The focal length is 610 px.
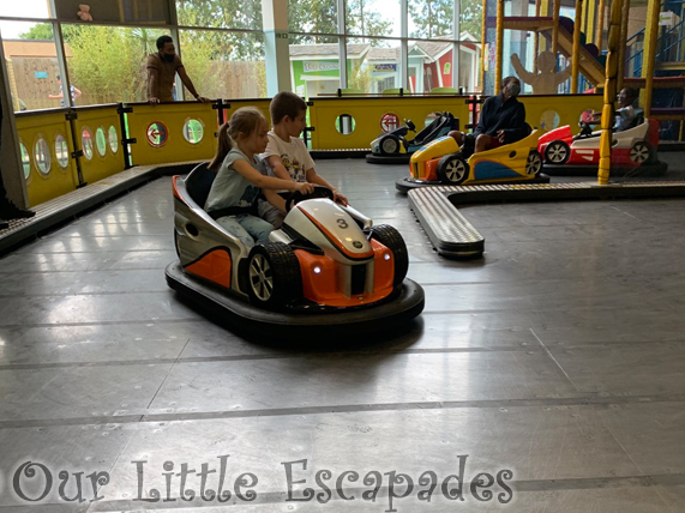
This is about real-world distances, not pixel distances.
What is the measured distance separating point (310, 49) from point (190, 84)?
4963 millimetres

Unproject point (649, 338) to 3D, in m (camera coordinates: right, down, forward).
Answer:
(1.19, 0.32, 2.39)

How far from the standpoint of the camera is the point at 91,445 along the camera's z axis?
1.71m

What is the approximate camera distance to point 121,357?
2.29 meters

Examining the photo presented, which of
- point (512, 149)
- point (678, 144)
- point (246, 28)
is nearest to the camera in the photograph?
point (512, 149)

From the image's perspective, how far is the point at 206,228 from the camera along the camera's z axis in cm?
271

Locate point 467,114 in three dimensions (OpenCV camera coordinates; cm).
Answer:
(183, -209, 904)

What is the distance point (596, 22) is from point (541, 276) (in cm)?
1014

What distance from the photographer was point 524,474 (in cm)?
155

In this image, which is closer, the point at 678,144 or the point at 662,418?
the point at 662,418

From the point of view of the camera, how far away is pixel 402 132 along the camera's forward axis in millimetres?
8016

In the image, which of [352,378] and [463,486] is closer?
[463,486]

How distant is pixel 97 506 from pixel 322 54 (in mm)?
11636

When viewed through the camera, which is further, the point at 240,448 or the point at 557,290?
the point at 557,290

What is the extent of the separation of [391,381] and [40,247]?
2.97 m

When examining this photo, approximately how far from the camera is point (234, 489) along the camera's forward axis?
1.51 meters

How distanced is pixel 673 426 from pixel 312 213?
143 centimetres

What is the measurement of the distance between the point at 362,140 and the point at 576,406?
24.6ft

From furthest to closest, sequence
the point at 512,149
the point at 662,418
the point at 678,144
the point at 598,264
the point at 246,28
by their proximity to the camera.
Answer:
the point at 246,28
the point at 678,144
the point at 512,149
the point at 598,264
the point at 662,418

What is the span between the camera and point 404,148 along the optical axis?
26.4ft

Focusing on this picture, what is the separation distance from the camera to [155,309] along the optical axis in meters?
2.78

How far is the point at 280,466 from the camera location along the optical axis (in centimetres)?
160

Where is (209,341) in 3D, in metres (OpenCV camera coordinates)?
(-0.53, 0.33, 2.41)
